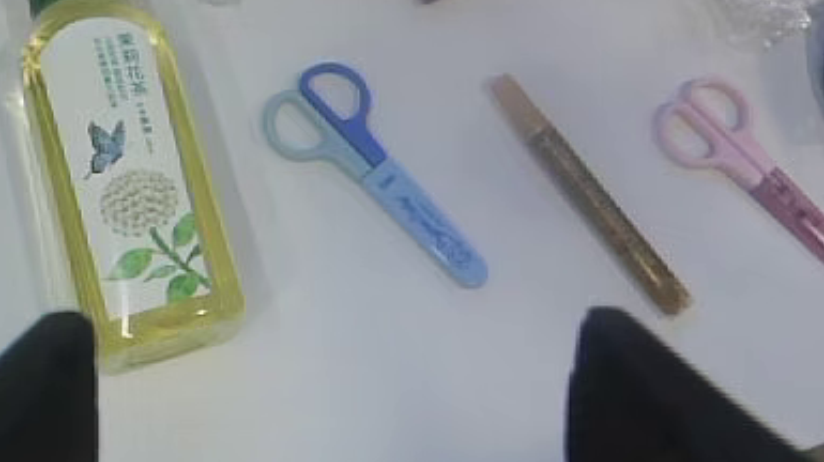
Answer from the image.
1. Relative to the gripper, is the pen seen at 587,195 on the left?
No
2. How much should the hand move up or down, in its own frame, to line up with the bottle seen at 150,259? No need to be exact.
11 cm down
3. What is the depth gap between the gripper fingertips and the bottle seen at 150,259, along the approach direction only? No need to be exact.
23 cm
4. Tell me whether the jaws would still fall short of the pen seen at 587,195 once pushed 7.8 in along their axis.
Yes
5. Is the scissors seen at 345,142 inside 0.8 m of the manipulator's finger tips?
Yes
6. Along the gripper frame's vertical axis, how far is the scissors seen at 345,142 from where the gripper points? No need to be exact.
11 cm down
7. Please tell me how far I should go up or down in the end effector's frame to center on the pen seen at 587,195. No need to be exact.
13 cm down
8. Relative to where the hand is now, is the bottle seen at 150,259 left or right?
Left
